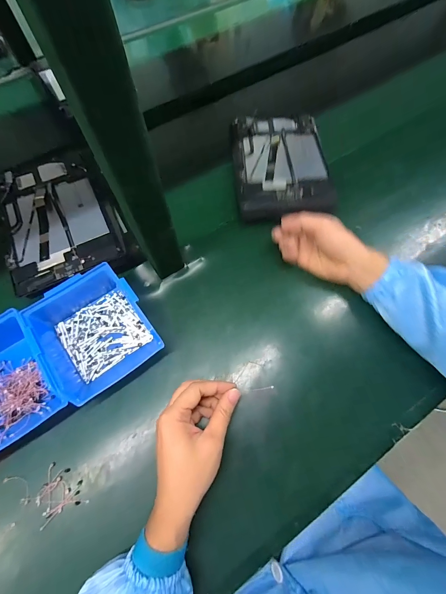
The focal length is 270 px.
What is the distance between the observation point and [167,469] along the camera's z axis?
26.4 centimetres

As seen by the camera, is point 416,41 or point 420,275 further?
point 416,41

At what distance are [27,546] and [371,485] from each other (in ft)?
1.541

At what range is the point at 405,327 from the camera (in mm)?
351

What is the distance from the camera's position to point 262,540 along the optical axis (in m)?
0.305

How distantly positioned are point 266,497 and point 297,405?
110 mm

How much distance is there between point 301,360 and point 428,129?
0.593m

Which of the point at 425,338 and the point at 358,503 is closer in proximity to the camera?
the point at 425,338

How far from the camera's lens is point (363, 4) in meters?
1.156

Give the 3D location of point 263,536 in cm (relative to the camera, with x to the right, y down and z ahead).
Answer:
(4.6, 26.9, 30.6)

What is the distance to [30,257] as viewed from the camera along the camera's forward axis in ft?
1.288

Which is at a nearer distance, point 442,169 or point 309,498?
point 309,498

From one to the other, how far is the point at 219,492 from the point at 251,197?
15.99 inches

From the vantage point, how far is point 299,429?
13.32 inches

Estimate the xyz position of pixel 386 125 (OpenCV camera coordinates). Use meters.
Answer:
(0.394, -0.412, 0.657)

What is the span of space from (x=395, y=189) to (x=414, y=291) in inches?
18.30

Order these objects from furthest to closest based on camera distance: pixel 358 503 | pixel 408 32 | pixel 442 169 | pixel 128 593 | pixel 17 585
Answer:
pixel 408 32 > pixel 442 169 > pixel 358 503 > pixel 17 585 > pixel 128 593

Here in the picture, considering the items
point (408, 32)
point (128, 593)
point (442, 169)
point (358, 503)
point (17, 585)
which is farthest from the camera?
point (408, 32)

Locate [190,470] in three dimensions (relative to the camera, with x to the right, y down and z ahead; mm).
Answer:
(-32, 166, 262)

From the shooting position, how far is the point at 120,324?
0.388 m

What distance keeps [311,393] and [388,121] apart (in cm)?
67.9

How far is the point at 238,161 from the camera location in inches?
18.74

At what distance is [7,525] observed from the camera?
30.3 cm
